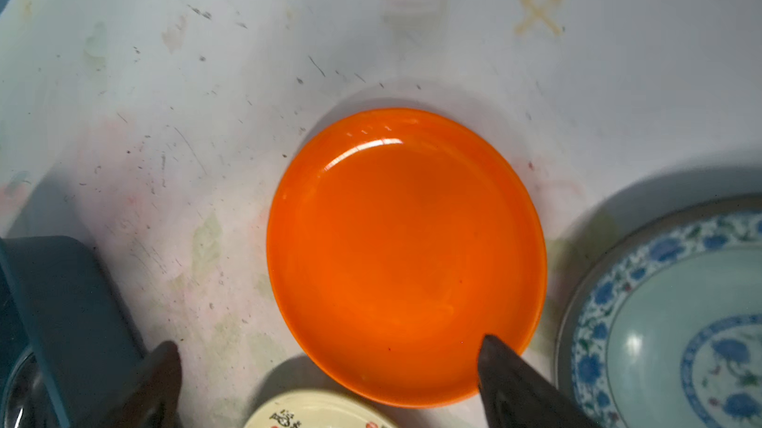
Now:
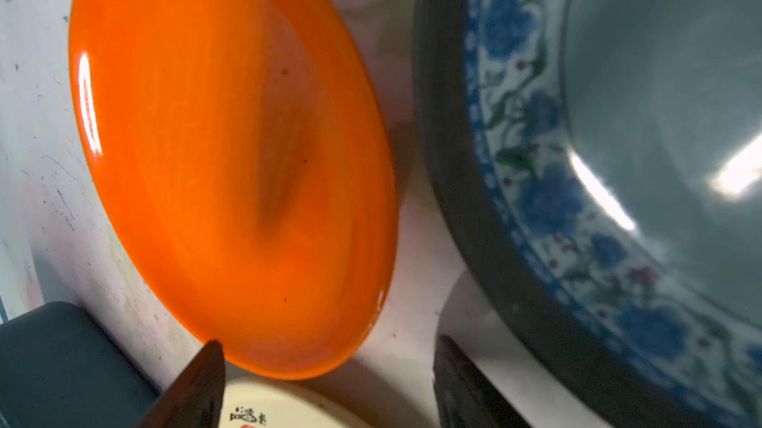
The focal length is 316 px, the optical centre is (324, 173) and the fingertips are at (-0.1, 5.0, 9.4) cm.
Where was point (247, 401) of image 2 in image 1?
[298, 407]
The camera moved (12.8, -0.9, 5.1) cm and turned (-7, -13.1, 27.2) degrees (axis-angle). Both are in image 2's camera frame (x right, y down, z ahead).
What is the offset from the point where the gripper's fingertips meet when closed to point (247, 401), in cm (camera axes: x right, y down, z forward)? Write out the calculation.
In image 1: (298, 407)
Lens distortion: small
Without the rotation = (298, 407) rotated by (7, 13.1, -27.2) degrees = (465, 332)
Shift in x = 465 − 247 = 218 px
Pixels from centre = 465 − 324 = 141 px
Depth = (focal length × move right − pixels from centre × move ahead) ÷ shift = (316 × 12.8 − 141 × 5.1) ÷ 218 = (4044.8 − 719.1) ÷ 218 = 3325.7 ÷ 218 = 15.3 cm
Right of the camera ≈ -3.7 cm
Down from the camera ≈ 10.4 cm
Offset = (right, down, depth) − fingertips = (-3.7, 10.4, 15.3) − (-0.1, 5.0, 9.4) = (-3.6, 5.4, 5.9) cm
Is that point where the fingertips would close? no
